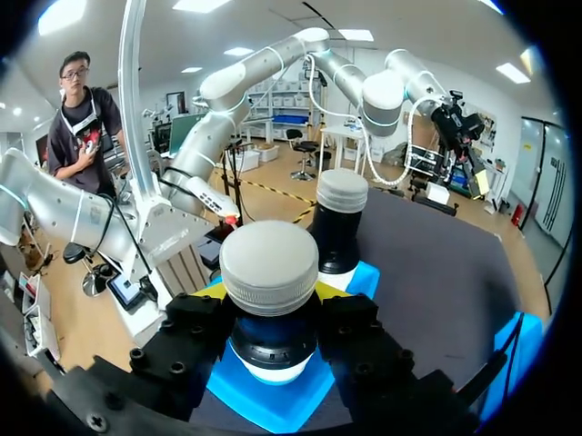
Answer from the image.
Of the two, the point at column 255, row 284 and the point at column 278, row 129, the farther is the point at column 278, row 129.
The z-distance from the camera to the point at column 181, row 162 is 0.45m.
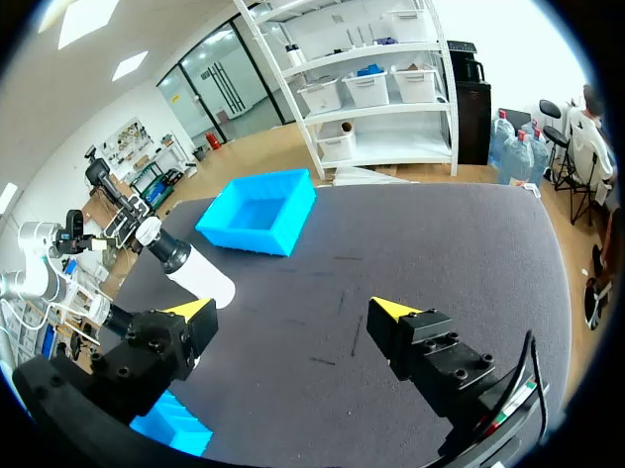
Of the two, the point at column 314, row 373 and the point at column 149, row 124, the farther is the point at column 149, row 124.
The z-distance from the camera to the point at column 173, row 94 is 3.26m.
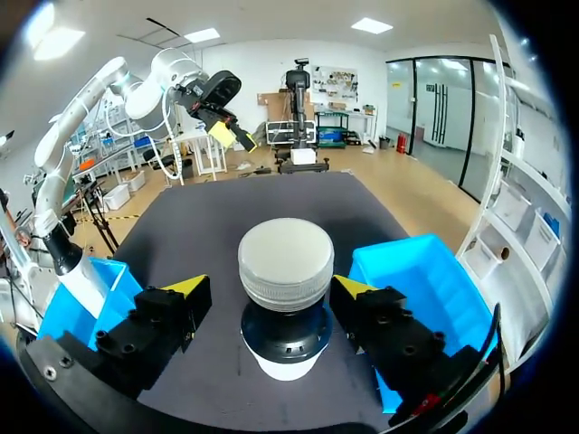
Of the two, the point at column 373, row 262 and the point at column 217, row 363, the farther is the point at column 373, row 262.
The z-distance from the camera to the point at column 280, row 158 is 2.90m.
